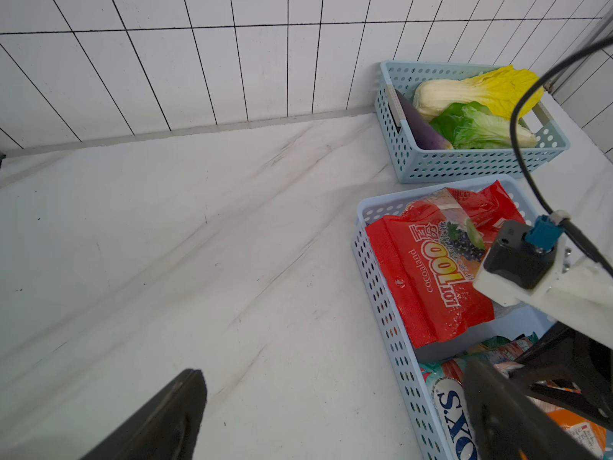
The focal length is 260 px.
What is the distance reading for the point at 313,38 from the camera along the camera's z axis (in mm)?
386

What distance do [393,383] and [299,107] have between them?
0.441 meters

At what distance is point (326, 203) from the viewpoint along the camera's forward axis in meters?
0.409

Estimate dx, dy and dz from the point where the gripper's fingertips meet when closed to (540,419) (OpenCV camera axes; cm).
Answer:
(4.7, -1.1, -4.1)

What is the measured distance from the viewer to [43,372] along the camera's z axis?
0.283m

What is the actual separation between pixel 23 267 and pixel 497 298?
20.03 inches

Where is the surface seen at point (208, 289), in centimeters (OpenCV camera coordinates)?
(-12.2, 7.1, 33.4)

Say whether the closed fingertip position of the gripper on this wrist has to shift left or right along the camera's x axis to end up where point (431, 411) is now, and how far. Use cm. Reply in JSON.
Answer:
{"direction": "right", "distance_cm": 10.8}

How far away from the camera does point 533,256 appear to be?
16.9 cm

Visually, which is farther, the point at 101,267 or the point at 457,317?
the point at 101,267

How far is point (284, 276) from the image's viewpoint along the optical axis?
13.75 inches

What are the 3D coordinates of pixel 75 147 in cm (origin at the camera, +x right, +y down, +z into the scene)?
(-35.8, -12.0, 42.2)

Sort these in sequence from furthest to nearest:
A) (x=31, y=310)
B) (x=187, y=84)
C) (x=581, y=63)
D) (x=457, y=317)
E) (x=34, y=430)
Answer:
(x=581, y=63), (x=187, y=84), (x=31, y=310), (x=34, y=430), (x=457, y=317)

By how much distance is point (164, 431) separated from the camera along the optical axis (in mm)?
83

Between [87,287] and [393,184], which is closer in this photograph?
[87,287]

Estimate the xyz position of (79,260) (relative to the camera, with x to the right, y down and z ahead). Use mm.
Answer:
(-282, 36, 338)

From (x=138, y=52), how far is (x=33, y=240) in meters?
0.264

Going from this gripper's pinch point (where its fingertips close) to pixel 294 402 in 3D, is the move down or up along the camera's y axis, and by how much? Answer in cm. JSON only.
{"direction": "down", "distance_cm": 13.0}

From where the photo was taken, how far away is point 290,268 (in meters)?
0.355

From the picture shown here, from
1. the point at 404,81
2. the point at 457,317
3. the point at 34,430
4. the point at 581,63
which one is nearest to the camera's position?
the point at 457,317

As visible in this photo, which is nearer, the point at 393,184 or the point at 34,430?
the point at 34,430

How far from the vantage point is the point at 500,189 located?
302 mm

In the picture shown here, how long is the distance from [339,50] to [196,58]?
216 millimetres

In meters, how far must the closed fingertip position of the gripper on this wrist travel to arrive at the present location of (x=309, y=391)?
0.234

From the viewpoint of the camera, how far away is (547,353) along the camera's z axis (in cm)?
19.1

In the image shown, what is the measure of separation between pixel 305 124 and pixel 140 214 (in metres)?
0.306

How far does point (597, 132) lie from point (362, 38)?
607 mm
